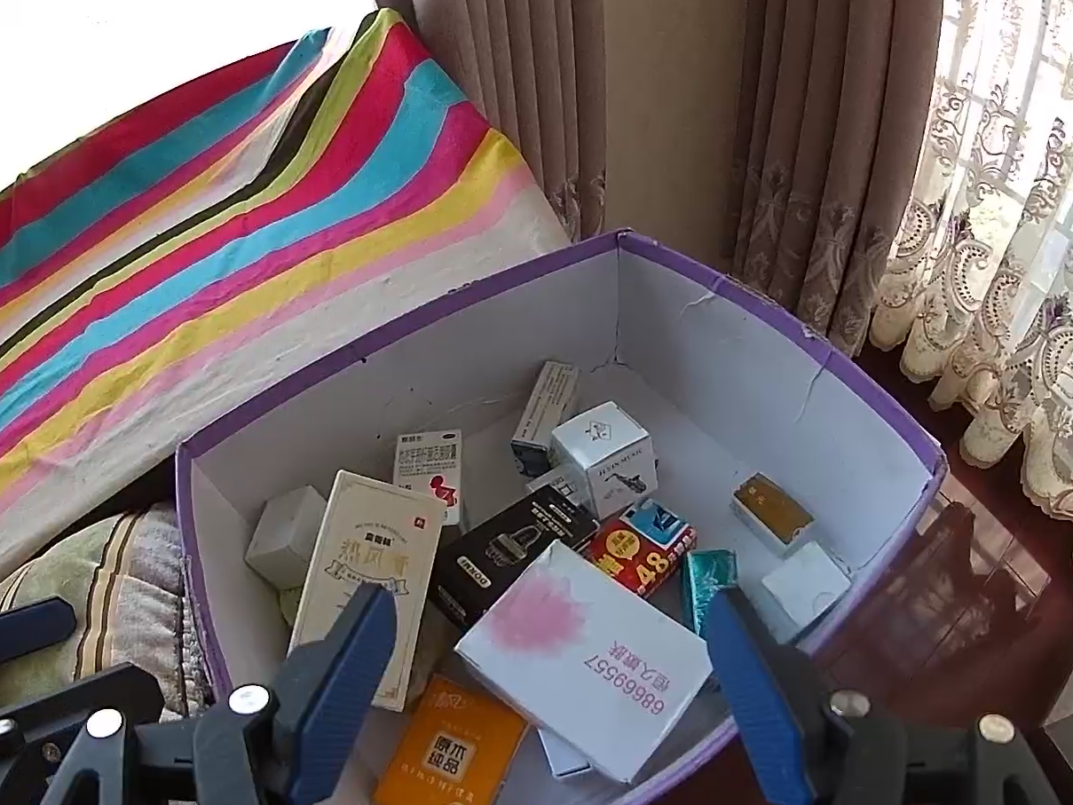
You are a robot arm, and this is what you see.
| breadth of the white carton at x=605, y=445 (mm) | 43 |
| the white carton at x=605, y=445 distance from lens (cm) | 27.7 |
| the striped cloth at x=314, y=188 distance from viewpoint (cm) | 43.0 |
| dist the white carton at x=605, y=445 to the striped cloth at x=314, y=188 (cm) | 37.5 |
